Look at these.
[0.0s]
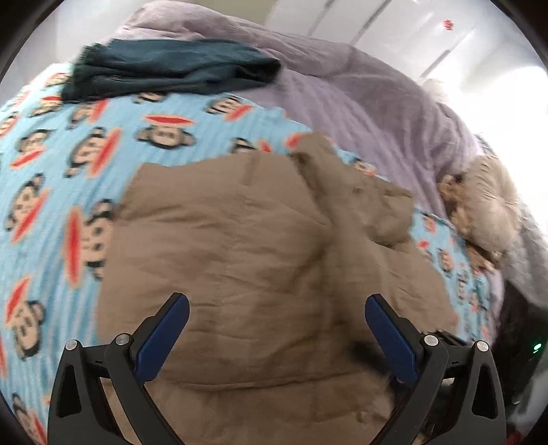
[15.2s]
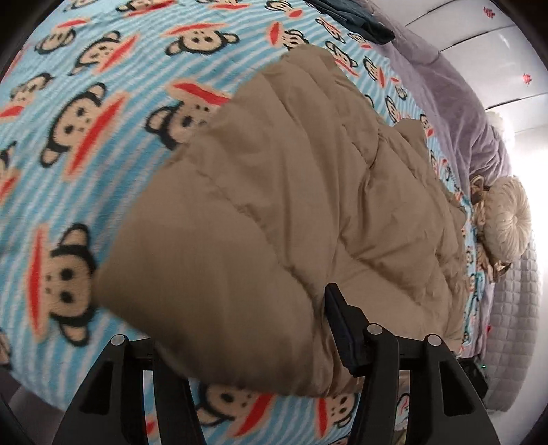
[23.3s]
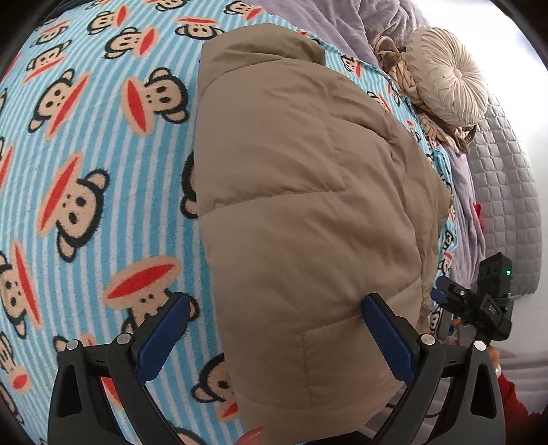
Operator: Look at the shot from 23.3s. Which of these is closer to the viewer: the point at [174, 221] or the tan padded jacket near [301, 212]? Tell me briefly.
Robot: The tan padded jacket near [301, 212] is nearer the lens.
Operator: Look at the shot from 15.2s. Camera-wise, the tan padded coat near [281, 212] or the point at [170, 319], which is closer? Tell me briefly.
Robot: Looks like the point at [170, 319].
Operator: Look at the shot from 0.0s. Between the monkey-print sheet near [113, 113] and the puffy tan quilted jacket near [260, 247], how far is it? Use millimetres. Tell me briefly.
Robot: About 284 mm.
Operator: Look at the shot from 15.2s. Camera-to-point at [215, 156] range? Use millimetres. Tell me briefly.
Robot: Estimated at 92 mm.
